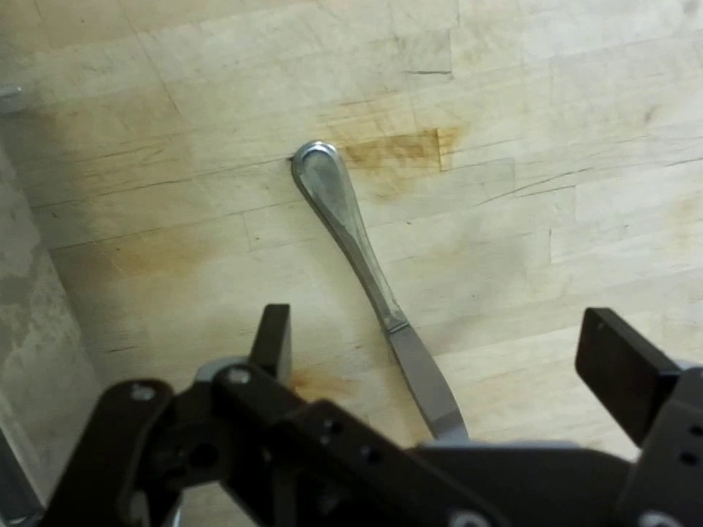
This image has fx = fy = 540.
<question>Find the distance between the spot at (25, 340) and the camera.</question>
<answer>Roughly 192 millimetres</answer>
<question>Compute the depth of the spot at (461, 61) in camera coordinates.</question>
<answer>Roughly 270 millimetres</answer>
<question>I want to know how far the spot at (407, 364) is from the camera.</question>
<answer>Roughly 336 millimetres</answer>
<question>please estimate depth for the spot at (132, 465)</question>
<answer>Roughly 86 millimetres</answer>
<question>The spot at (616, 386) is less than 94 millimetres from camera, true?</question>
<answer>No</answer>
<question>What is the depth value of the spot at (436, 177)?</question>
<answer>Roughly 293 millimetres</answer>
